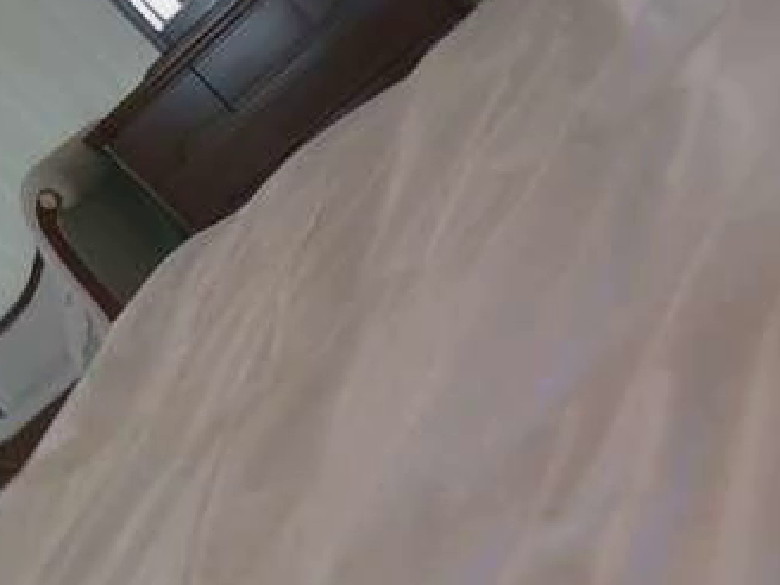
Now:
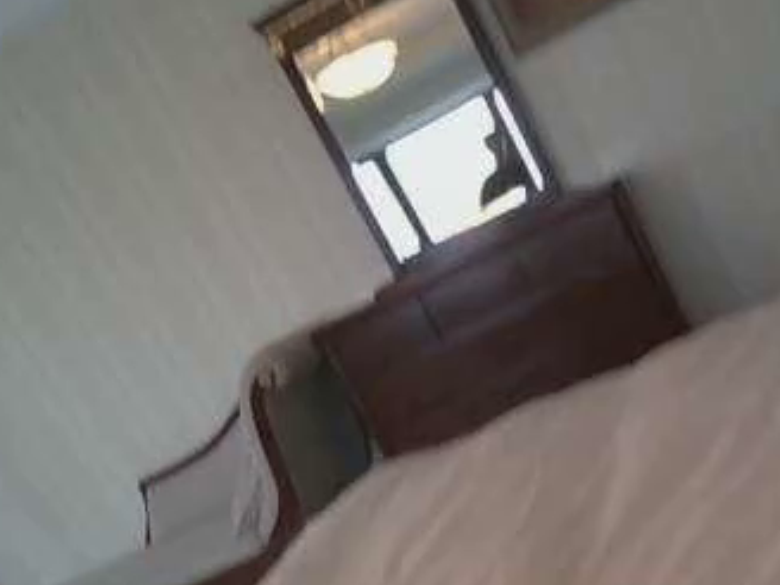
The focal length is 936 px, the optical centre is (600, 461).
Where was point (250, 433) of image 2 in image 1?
[57, 265]
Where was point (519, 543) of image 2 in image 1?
[303, 258]
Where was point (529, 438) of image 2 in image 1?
[314, 164]
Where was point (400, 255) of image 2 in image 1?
[159, 24]
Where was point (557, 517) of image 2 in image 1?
[341, 222]
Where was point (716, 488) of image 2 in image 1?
[491, 135]
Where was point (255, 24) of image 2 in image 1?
out of view
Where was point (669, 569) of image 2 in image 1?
[445, 225]
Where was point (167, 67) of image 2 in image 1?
out of view
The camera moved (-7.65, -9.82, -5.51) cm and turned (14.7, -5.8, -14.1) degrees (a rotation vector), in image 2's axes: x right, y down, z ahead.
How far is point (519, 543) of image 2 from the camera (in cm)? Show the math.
Same point in image 1: (303, 258)
Lens distortion: small
Corrected for the turn = (303, 258) rotated by (-14.7, 5.8, 14.1) degrees = (437, 450)
Shift in y = 450 - 543 = -93 px
Pixels from centre = 450 - 461 = -11 px
Depth = (focal length * move down - pixels from centre * move ahead) / shift = (936 * (-9.82) - (-11) * (-5.51)) / (-93) = (-9191.52 - 60.61) / (-93) = -9252.13 / (-93) = 99.5 cm
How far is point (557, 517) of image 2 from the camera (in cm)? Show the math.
Same point in image 1: (341, 222)
Lens distortion: small
Corrected for the turn = (341, 222) rotated by (-14.7, 5.8, 14.1) degrees = (481, 426)
Shift in y = 426 - 517 = -91 px
Pixels from centre = 426 - 461 = -35 px
Depth = (focal length * move down - pixels from centre * move ahead) / shift = (936 * (-9.82) - (-35) * (-5.51)) / (-91) = (-9191.52 - 192.85) / (-91) = -9384.37 / (-91) = 103.1 cm
